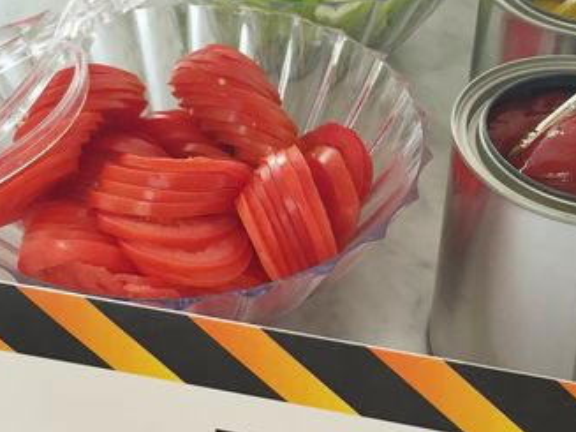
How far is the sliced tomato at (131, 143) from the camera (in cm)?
64.9
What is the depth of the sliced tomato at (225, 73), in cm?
68.3
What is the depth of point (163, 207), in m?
0.58
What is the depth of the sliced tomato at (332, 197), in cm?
62.5
